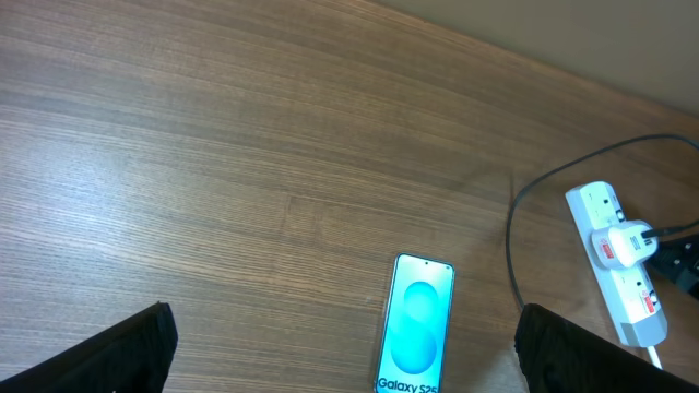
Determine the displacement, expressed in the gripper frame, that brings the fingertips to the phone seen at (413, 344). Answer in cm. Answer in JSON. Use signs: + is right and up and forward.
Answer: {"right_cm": 6.7, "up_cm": -23.2, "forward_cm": 19.6}
